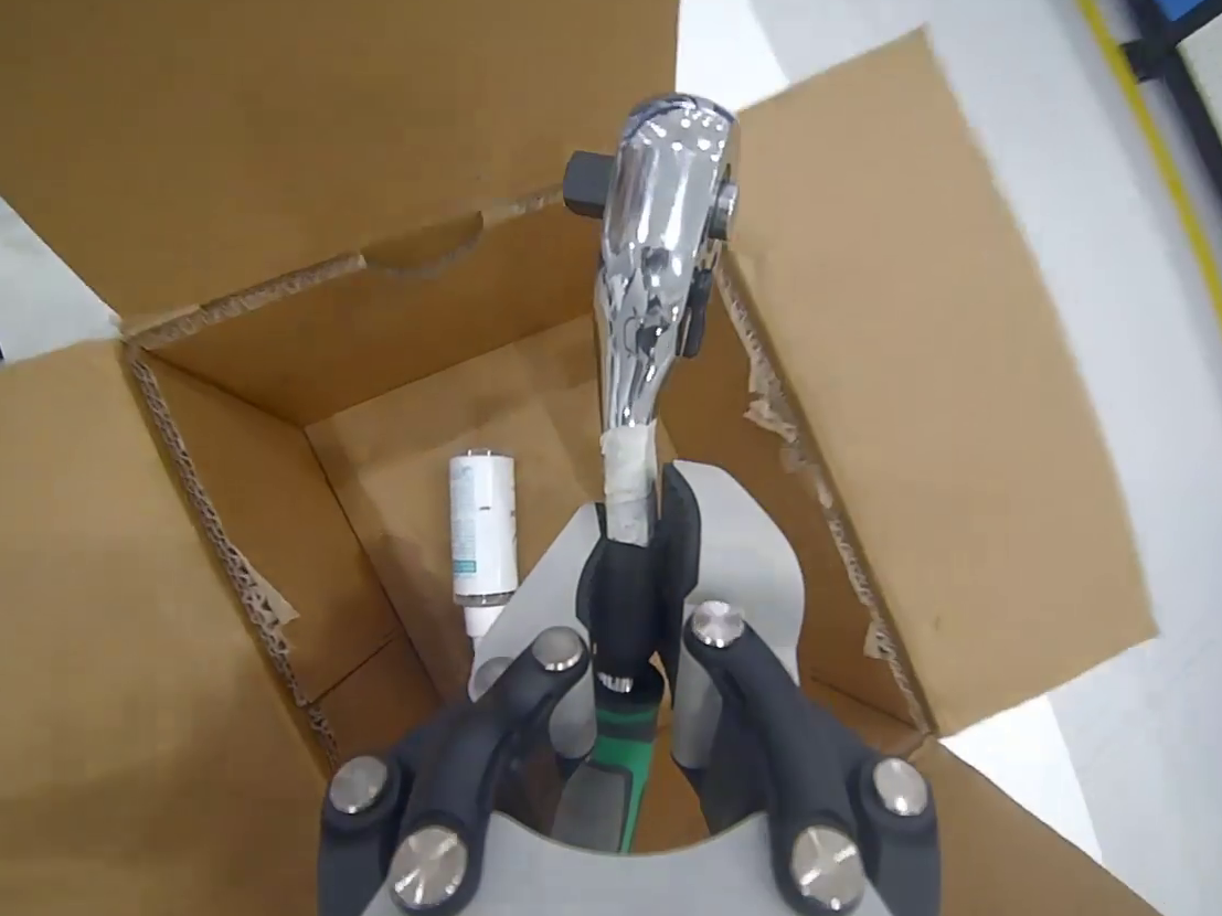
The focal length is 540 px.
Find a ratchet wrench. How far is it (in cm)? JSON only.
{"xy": [660, 262], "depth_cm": 10.1}
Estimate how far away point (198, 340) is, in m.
0.197
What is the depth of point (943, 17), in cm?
131.3
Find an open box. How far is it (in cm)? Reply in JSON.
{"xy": [899, 337], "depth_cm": 23.7}
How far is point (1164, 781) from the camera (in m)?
1.316
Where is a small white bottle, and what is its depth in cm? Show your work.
Position in the image: (479, 529)
Edge pixels: (450, 548), (516, 546)
Size in pixels = sqrt((516 - 450)**2 + (548 - 546)**2) = 66 px
Actual size ~ 3.8 cm
Distance from the camera = focal length * actual size / size in pixels = 540 * 3.8 / 66 = 31.1 cm
